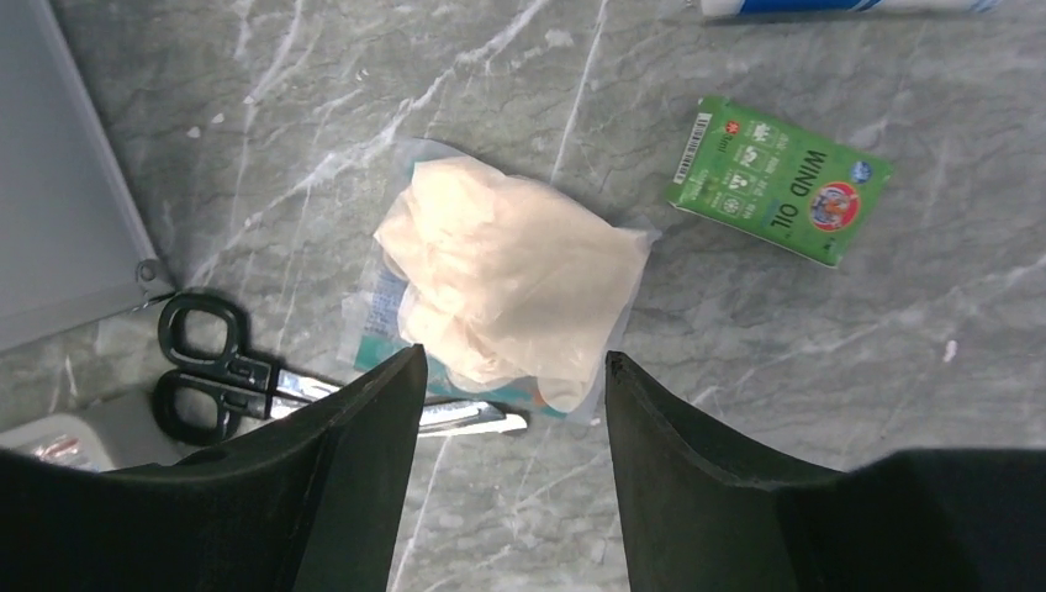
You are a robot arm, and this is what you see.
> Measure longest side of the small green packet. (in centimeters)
I'd say 5.9 centimetres.
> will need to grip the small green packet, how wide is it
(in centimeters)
My estimate is 3.3 centimetres.
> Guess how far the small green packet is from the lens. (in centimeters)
It's about 16.1 centimetres away.
